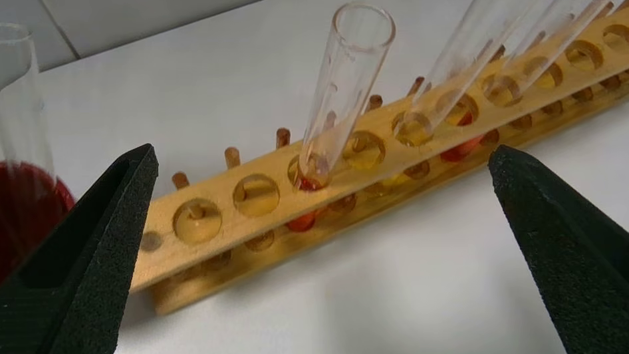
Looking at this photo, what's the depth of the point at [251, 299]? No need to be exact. 271mm
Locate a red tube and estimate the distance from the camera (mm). [342, 92], 142mm
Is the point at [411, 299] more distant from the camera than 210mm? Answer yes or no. yes
